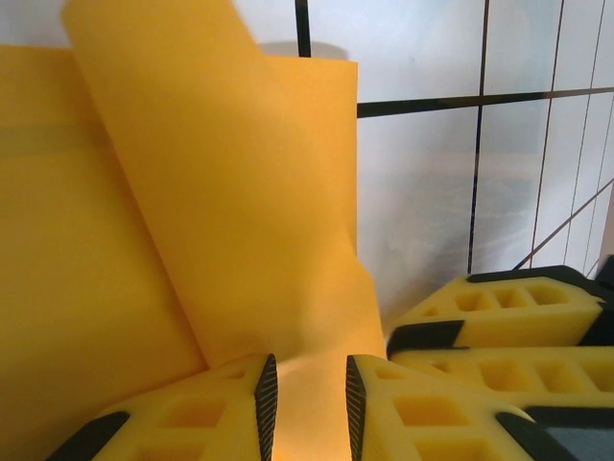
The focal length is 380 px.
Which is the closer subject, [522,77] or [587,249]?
[522,77]

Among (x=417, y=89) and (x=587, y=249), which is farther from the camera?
(x=587, y=249)

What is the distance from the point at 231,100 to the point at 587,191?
0.388 m

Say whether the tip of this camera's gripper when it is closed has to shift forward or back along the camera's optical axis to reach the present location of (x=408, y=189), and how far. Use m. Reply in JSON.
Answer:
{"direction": "forward", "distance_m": 0.035}

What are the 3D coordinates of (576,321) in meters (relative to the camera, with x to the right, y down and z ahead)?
(0.081, 0.026, 0.112)

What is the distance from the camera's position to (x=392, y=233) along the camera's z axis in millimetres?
127

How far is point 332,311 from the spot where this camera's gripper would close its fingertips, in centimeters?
1.6

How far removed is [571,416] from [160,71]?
10.8 centimetres

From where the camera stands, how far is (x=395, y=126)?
0.117 meters

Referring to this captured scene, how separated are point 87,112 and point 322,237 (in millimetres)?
56

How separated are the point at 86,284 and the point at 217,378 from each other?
31 mm

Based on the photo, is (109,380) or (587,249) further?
(587,249)

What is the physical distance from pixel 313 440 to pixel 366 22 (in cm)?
11.6

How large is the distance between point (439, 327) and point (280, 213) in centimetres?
6.6

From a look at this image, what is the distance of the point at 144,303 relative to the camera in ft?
0.232

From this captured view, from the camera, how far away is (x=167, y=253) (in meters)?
0.070

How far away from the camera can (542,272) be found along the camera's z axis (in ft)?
0.441

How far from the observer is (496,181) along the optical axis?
18.4 centimetres

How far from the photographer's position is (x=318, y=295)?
3.81 inches

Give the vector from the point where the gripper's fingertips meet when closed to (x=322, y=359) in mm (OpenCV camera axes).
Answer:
(3, 0, 10)

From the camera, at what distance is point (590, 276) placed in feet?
1.462

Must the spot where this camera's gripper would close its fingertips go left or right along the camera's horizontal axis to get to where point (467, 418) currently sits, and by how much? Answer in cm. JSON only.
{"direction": "right", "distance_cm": 2.5}

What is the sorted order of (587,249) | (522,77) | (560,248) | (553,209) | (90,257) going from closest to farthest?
(90,257), (522,77), (553,209), (560,248), (587,249)

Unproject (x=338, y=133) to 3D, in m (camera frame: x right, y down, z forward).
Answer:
(0.008, -0.025, 0.096)

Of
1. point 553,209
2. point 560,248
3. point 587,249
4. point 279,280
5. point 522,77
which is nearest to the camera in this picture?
point 279,280

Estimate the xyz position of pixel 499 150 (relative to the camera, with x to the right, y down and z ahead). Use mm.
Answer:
(92, -39, 179)

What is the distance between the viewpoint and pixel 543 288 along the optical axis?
12.5cm
